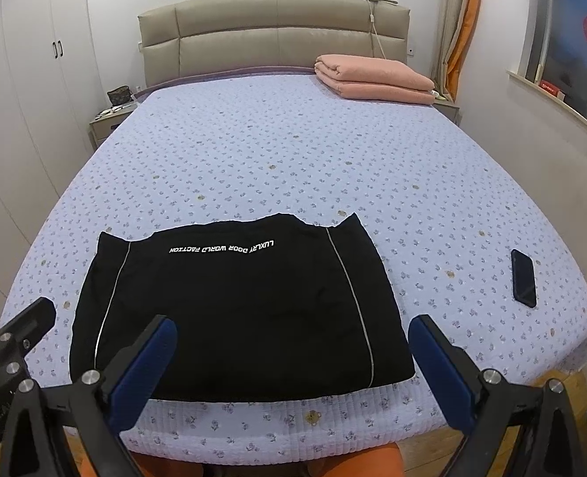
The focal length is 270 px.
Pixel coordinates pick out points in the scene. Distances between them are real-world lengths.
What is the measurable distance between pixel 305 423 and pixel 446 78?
239.8 centimetres

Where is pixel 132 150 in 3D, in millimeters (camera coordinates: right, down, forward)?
(-611, -339, 861)

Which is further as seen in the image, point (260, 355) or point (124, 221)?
point (124, 221)

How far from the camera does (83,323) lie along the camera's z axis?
332 mm

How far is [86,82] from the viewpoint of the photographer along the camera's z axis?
4.453 ft

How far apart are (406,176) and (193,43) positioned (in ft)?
5.25

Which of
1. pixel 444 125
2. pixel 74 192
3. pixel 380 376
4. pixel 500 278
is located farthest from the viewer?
pixel 444 125

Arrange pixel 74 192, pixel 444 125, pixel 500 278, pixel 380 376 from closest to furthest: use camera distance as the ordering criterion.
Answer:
pixel 380 376
pixel 500 278
pixel 74 192
pixel 444 125

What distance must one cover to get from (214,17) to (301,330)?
187.6cm

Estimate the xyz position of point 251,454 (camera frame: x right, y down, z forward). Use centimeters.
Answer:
(-5.8, 30.3, 28.8)

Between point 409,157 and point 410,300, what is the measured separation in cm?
55.2

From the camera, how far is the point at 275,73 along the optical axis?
153.7 centimetres

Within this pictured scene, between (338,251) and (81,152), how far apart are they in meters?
2.04

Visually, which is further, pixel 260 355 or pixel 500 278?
pixel 500 278

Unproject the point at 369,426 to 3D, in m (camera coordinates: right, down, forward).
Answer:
(0.110, 0.269, 0.310)

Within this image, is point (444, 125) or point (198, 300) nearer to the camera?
point (198, 300)

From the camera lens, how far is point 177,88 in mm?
1419

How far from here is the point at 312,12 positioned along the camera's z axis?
4.268 ft

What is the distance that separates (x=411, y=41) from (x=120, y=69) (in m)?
2.33

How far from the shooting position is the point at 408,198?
2.153ft

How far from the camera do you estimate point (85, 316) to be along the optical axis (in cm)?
34.2

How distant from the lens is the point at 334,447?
29.7 cm

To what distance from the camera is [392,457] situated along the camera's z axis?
29.2 cm
